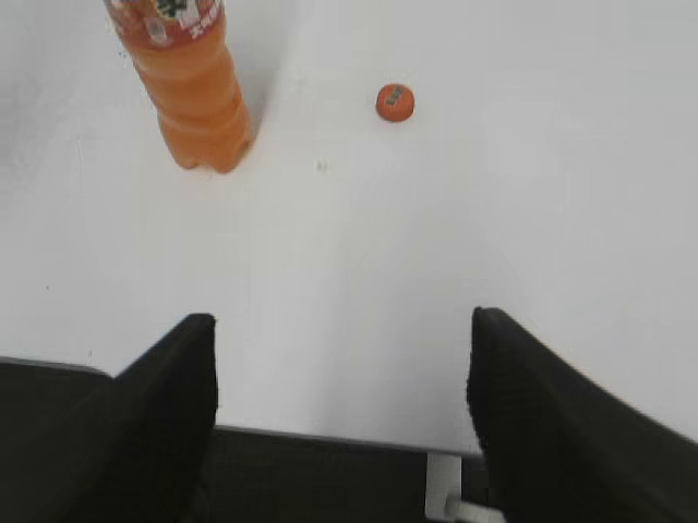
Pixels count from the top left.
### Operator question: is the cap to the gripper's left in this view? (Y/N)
N

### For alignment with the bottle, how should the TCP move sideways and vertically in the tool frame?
left: 8cm, then up: 2cm

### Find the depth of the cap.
40cm

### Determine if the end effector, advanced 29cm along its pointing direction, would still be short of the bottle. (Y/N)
N

